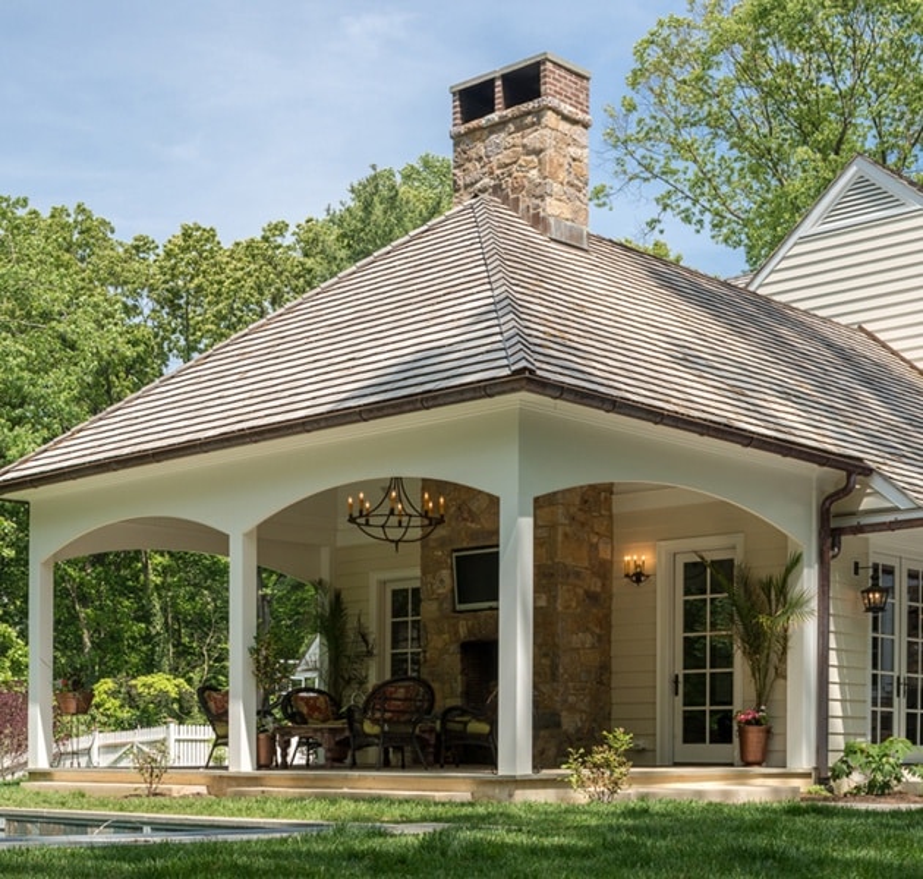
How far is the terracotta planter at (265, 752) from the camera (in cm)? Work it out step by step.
Opposite edges: (265, 731), (265, 769)
Real span ≈ 32.6 cm
Apparent span = 769 - 731 = 38 px
Focal length ≈ 1610 px
Distance = focal length · real span / apparent span = 1610 · 32.6 / 38 = 1381.2 cm
